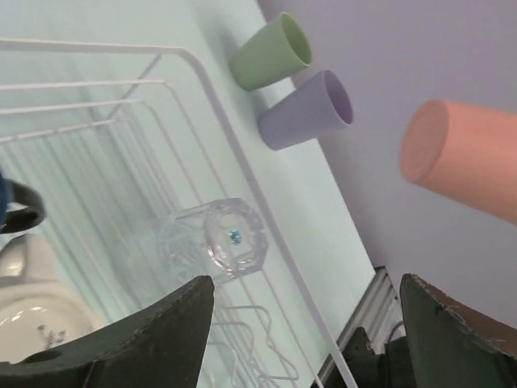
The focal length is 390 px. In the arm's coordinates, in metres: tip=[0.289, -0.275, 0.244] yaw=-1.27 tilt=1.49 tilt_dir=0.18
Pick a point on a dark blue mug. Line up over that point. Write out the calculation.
Dark blue mug: pixel (4, 204)
Spot straight below the gripper: (31, 365)
Gap right in the picture ≈ -0.074 m
Gap up in the picture ≈ 0.049 m
Picture right, in the arm's axes = (cos(yaw), sin(yaw)) = (cos(-1.27), sin(-1.27)) = (0.296, -0.955)
Picture up, in the arm's axes = (-sin(yaw), cos(yaw)) = (0.955, 0.296)
Move = gap right * picture right + gap up * picture up = -0.074 * (0.296, -0.955) + 0.049 * (0.955, 0.296) = (0.025, 0.085) m
Target = tip + move = (0.289, -0.275) + (0.025, 0.085) = (0.314, -0.190) m
Length of the move = sqrt(0.025^2 + 0.085^2) = 0.089 m
Lined up before moving (within 0.02 m)? 0.089 >= 0.02, so no
